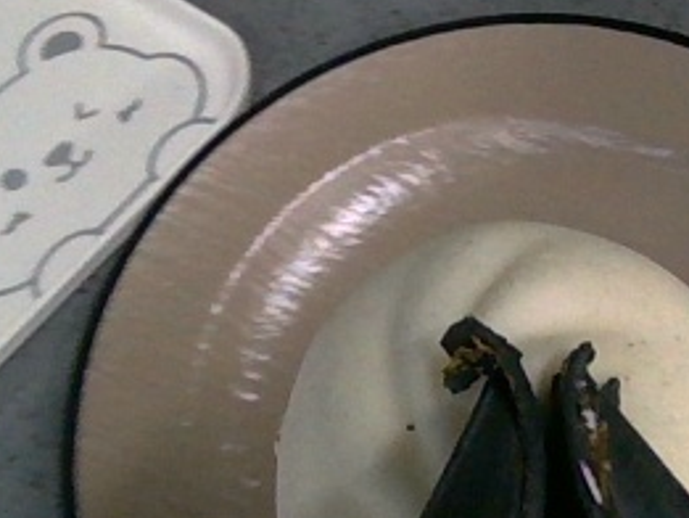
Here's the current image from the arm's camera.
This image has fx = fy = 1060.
- The spot at pixel (421, 122) closer than the bun located at (365, 447)?
- no
- The spot at pixel (352, 336) closer than the spot at pixel (122, 233)?
- yes
- The spot at pixel (223, 265) closer than the spot at pixel (88, 215)?
- yes
- Distance of the bun located at (365, 447) relative to the spot at pixel (613, 130)?
- 8.0 in
